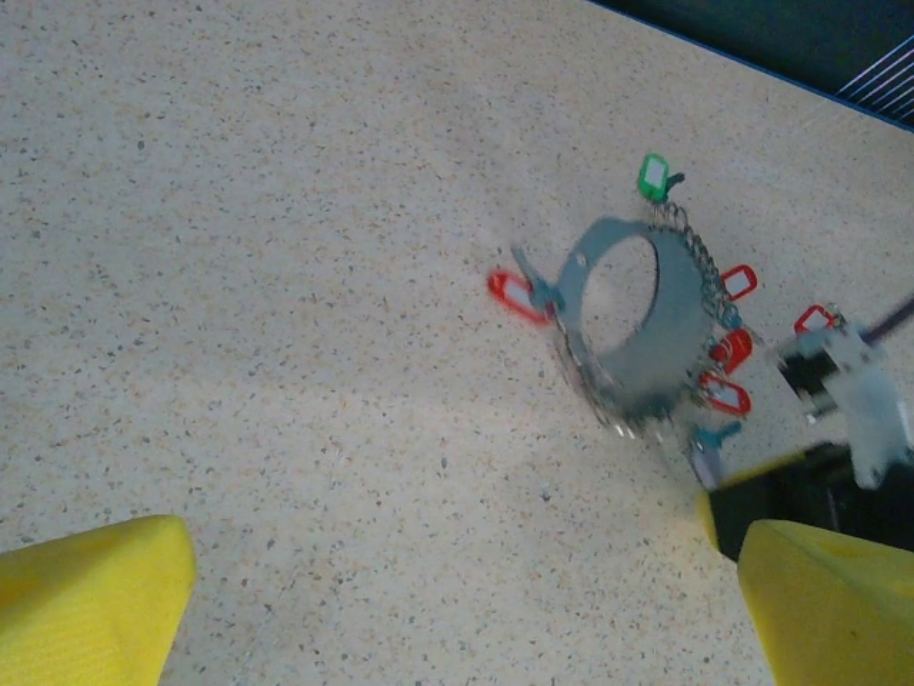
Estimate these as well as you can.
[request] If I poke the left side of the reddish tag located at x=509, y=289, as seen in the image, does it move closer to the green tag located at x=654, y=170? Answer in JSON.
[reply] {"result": "yes"}
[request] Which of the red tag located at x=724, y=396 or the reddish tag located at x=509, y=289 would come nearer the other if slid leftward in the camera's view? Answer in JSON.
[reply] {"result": "the red tag"}
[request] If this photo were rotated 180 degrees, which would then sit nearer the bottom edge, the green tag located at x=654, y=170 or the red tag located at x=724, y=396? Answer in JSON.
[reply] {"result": "the green tag"}
